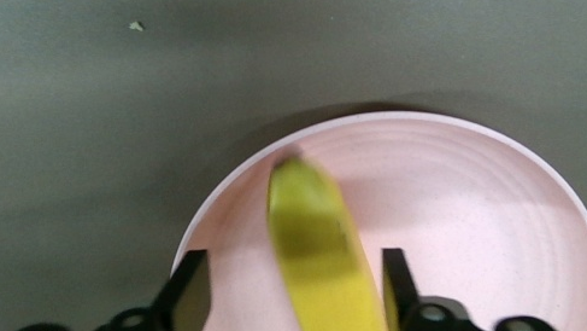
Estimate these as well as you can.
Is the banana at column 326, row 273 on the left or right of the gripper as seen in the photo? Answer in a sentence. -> In this image, the banana at column 326, row 273 sits on the gripper's right.
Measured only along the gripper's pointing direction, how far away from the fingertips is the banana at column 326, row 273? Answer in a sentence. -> In the gripper's forward direction, the gap from the tips to the banana at column 326, row 273 measures 0.8 in.
